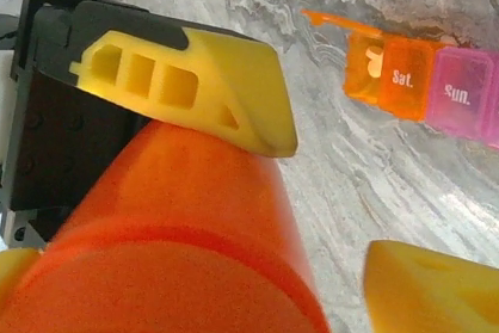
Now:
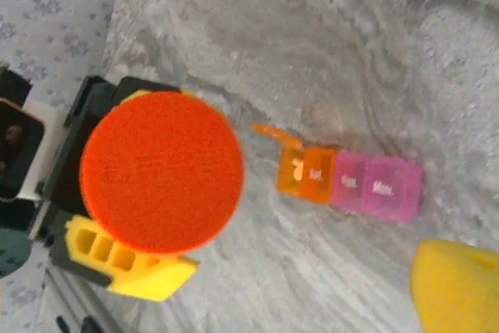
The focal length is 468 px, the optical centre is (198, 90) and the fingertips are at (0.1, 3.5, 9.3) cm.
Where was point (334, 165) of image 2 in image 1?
[433, 68]
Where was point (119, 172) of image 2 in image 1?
out of view
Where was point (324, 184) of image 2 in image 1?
[414, 92]
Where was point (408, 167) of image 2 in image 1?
out of view
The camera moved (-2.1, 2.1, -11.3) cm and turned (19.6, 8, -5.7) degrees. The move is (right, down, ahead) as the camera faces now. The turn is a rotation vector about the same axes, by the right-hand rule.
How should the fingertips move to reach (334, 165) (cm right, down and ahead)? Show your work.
Same point in image 1: (433, 68)
Lens distortion: small
With the camera's turn undone = (433, 68) rotated by (-19.6, -8, 5.7) degrees = (358, 249)
Disparity in y = 249 - 165 = 84 px
Pixels from centre = 249 - 90 = 159 px
Depth = (focal length * move down - pixels from centre * move ahead) / disparity = (468 * 2.1 - 159 * (-11.3)) / 84 = (982.8 - (-1796.7)) / 84 = 2779.5 / 84 = 33.1 cm
Right of the camera = (x - centre x) * depth / focal length = (334 - 198) * 33.1 / 468 = 9.6 cm
Down from the camera = (y - centre y) * depth / focal length = (165 - 90) * 33.1 / 468 = 5.3 cm
From the fingertips = (right, down, depth) - fingertips = (9.6, 5.3, 33.1) - (0.1, 3.5, 9.3) = (9.5, 1.8, 23.8) cm
Would closing now pinch that exact spot? no
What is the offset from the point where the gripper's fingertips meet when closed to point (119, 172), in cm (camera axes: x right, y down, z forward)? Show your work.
Same point in image 1: out of view, so can't triangulate
Estimated depth: about 14.0 cm
Right of the camera = (x - centre x) * depth / focal length = (119 - 198) * 14.0 / 468 = -2.4 cm
Down from the camera = (y - centre y) * depth / focal length = (172 - 90) * 14.0 / 468 = 2.5 cm
From the fingertips = (right, down, depth) - fingertips = (-2.4, 2.5, 14.0) - (0.1, 3.5, 9.3) = (-2.5, -1.0, 4.7) cm
Would closing now pinch that exact spot? no
